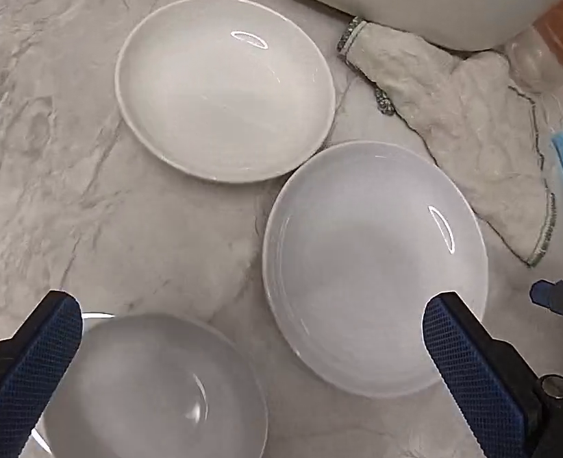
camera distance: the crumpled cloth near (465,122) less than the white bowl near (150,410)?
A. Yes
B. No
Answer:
B. No
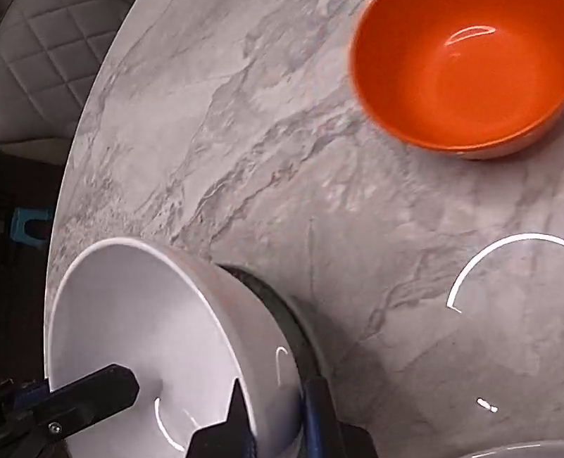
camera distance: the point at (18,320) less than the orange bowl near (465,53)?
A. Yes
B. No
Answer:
B. No
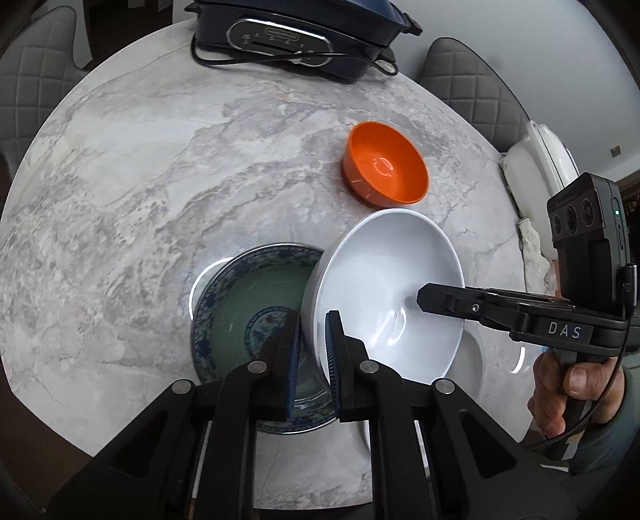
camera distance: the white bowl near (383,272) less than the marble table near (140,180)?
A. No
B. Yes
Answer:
B. Yes
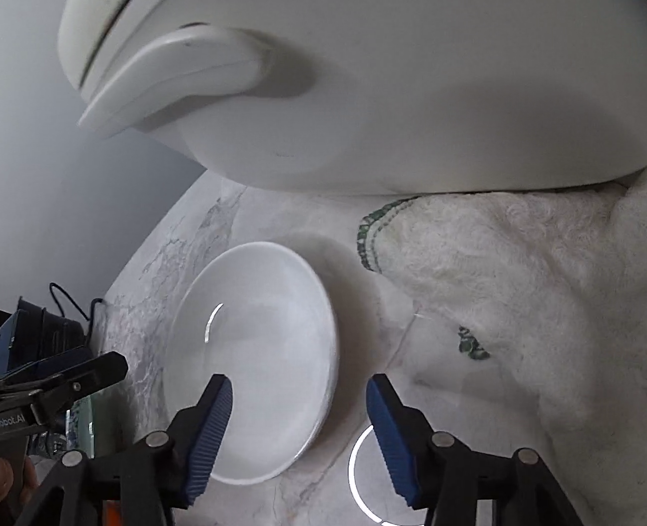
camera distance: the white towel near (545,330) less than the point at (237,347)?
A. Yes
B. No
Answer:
A. Yes
